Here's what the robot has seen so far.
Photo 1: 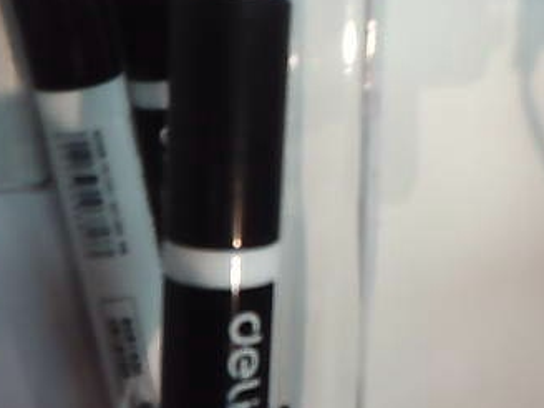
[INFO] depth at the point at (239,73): 8.1 cm
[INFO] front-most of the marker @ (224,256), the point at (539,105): the marker @ (224,256)
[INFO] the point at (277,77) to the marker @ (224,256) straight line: 2.1 cm
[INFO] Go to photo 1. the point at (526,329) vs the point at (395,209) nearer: the point at (395,209)
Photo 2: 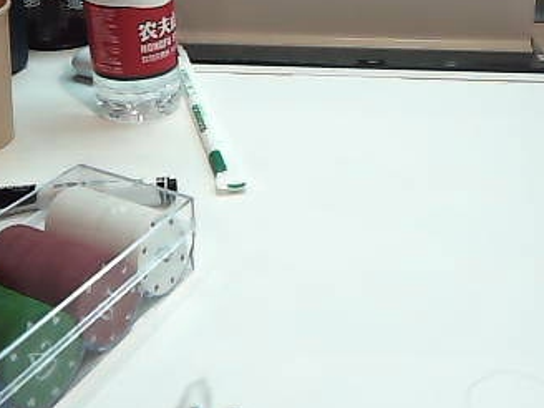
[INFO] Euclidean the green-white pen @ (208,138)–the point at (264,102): 8.1 cm
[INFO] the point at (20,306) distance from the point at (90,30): 27.0 cm
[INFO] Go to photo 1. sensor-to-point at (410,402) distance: 21.7 cm
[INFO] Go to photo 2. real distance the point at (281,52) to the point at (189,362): 39.7 cm
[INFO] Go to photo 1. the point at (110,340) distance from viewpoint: 14.1 cm
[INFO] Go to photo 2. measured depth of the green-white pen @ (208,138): 51.6 cm
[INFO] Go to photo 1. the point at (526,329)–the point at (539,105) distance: 7.1 cm
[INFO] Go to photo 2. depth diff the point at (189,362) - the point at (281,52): -33.5 cm
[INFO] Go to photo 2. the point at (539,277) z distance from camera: 38.8 cm
